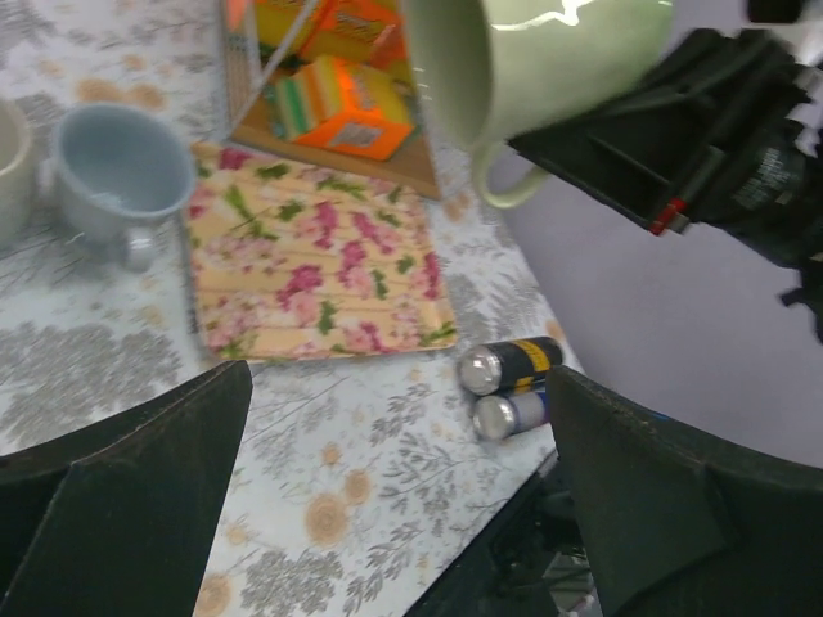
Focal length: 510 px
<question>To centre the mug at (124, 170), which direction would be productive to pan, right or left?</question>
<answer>left</answer>
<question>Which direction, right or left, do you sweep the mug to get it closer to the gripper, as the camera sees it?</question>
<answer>right</answer>
